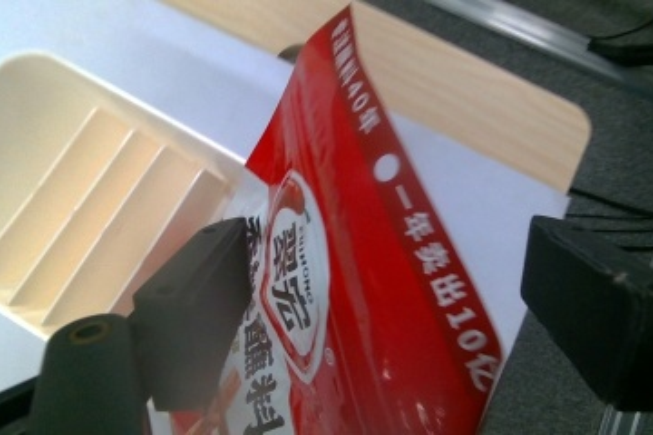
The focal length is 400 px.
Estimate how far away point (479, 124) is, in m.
0.351
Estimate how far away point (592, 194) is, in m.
1.130
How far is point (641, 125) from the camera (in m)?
1.170
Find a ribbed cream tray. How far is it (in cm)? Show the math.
Location: (98, 183)
Endpoints: (6, 315), (127, 96)
Size in the image = sqrt((127 - 6)^2 + (315 - 96)^2) = 250 px
Physical size ≈ 14.5 cm
Depth = focal length * physical size / size in the image = 400 * 14.5 / 250 = 23.2 cm
